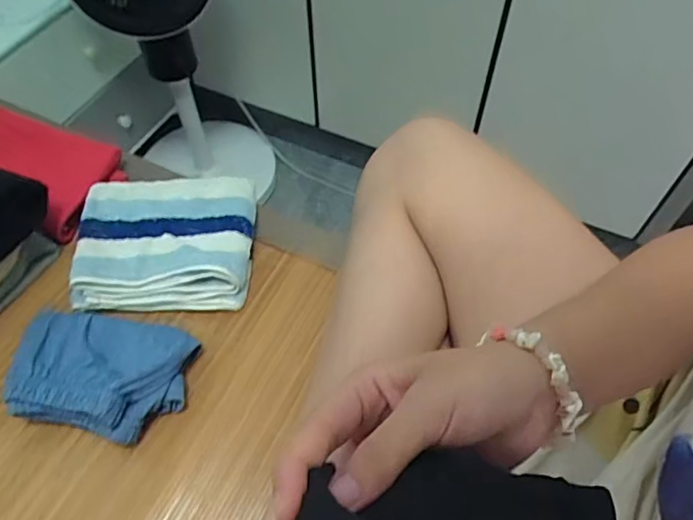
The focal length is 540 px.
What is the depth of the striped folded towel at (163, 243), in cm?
57.9
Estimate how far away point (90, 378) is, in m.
0.46
